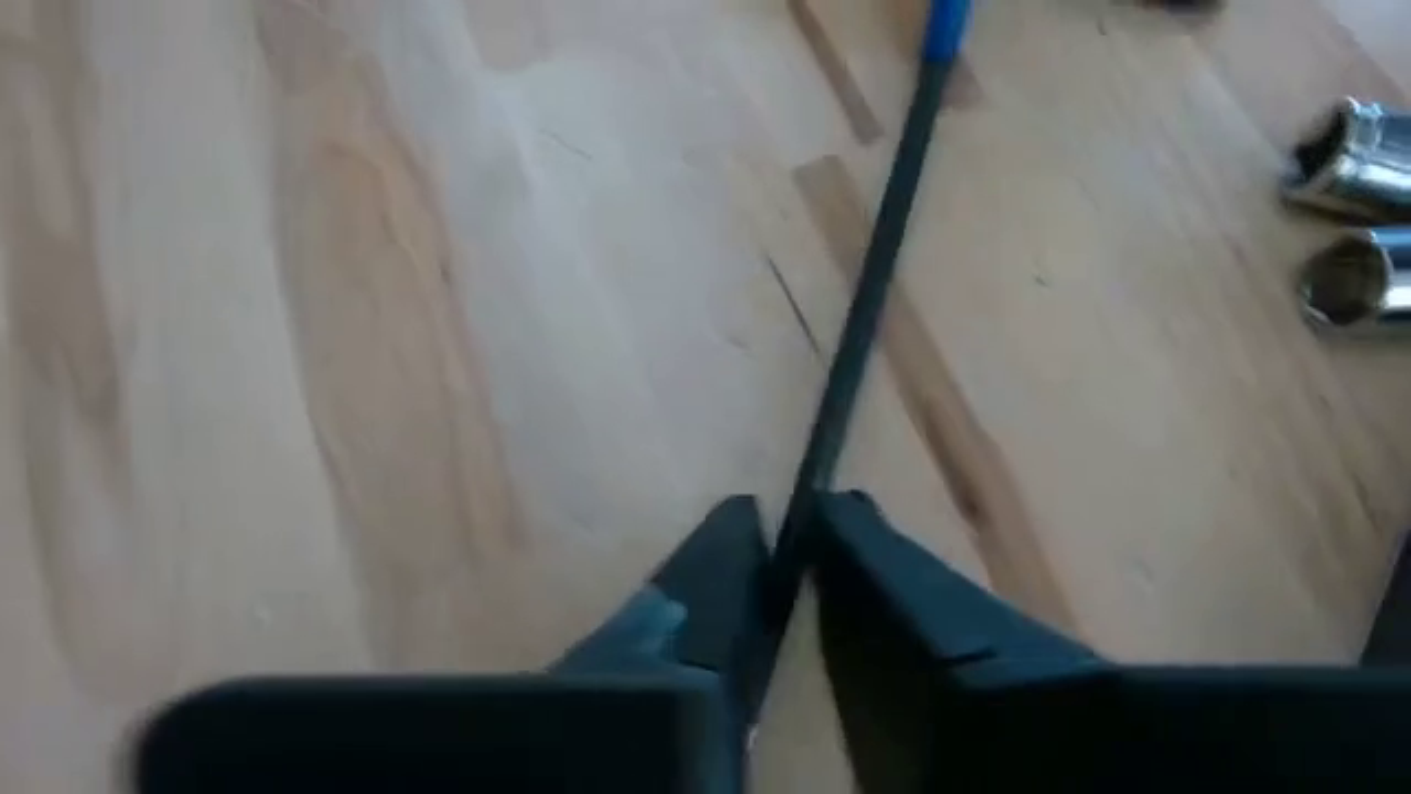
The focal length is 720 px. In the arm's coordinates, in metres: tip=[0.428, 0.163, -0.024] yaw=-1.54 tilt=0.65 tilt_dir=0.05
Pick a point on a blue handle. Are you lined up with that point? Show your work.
Blue handle: pixel (933, 54)
Going straight down, the gripper lands at: (788, 522)
Error right in the picture ~ 0.024 m
Error up in the picture ~ 0.074 m
Picture right, in the arm's axes = (cos(yaw), sin(yaw)) = (cos(-1.54), sin(-1.54)) = (0.031, -1.000)
Picture up, in the arm's axes = (-sin(yaw), cos(yaw)) = (1.000, 0.031)
Move = error right * picture right + error up * picture up = 0.024 * (0.031, -1.000) + 0.074 * (1.000, 0.031) = (0.075, -0.022) m
Goal = tip + move = (0.428, 0.163) + (0.075, -0.022) = (0.503, 0.141) m
Distance to move = sqrt(0.075**2 + (-0.022)**2) = 0.078 m
Lined up (within 0.02 m)? 0.078 >= 0.02, so no
